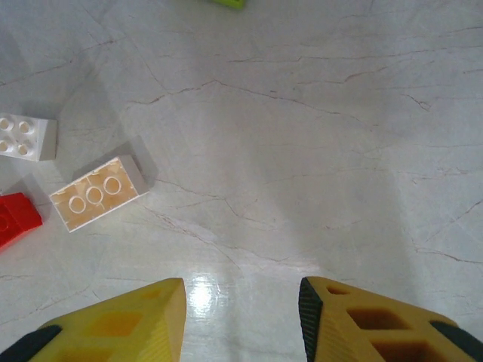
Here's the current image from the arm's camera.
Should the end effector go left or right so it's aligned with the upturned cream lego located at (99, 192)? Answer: left
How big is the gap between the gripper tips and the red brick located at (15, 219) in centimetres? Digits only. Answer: 21.5
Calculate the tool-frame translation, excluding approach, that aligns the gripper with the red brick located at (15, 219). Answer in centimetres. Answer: 17.1 to the left, 5.1 down
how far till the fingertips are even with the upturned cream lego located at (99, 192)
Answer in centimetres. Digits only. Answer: 12.0
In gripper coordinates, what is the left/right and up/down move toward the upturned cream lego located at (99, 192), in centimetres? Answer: 10.2 to the left, 2.9 down
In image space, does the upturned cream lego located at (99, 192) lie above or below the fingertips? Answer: above
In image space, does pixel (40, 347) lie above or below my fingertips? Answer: below
